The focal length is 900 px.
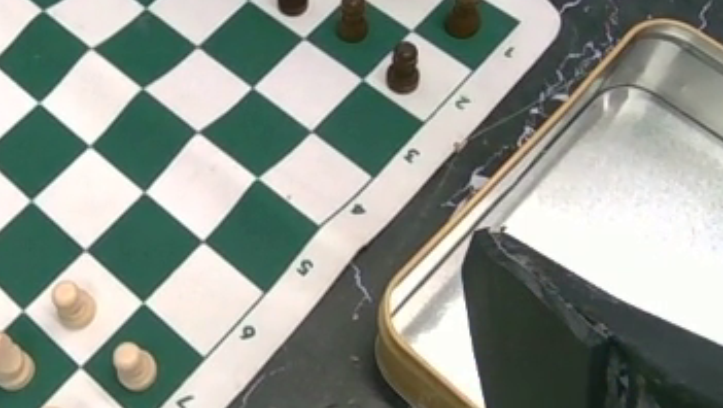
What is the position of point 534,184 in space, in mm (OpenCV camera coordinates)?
(74, -9, 402)

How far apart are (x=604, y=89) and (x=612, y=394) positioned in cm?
34.0

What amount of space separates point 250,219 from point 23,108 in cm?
12.7

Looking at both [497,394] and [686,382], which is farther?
[497,394]

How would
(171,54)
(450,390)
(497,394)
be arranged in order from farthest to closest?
(171,54), (450,390), (497,394)

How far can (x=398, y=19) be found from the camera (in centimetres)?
44.0

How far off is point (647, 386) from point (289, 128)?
1.102 ft

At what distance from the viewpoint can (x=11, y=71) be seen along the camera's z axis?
0.423 m

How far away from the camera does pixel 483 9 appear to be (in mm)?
444

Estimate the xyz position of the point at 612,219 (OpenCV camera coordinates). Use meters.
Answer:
(0.106, 0.006, 0.400)

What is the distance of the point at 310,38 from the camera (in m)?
0.434

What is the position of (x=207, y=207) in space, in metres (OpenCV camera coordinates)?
(-0.070, 0.001, 0.396)

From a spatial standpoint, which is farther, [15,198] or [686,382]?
[15,198]

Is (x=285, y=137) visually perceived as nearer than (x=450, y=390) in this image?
No

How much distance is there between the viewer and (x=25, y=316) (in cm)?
37.4

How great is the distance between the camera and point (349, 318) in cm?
38.1

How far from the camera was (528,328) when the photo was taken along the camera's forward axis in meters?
0.120

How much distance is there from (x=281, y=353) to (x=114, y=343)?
0.070 metres

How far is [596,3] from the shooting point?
0.450 m

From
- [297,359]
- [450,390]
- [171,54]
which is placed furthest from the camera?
[171,54]

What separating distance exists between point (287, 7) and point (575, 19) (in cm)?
14.1

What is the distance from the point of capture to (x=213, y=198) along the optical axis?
1.306 feet

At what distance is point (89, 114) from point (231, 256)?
0.101m
